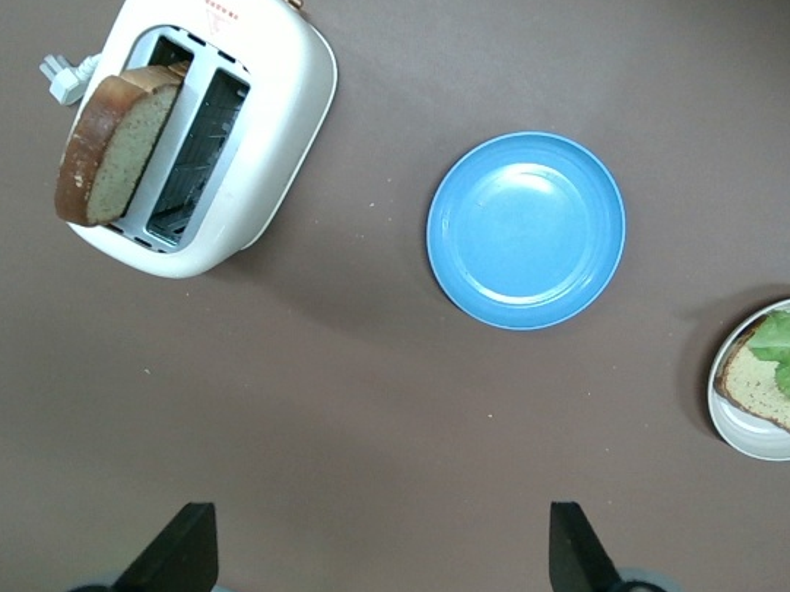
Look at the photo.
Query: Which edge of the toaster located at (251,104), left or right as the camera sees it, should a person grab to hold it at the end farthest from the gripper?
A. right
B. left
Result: B. left
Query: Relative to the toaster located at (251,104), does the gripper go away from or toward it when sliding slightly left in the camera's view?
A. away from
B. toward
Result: B. toward
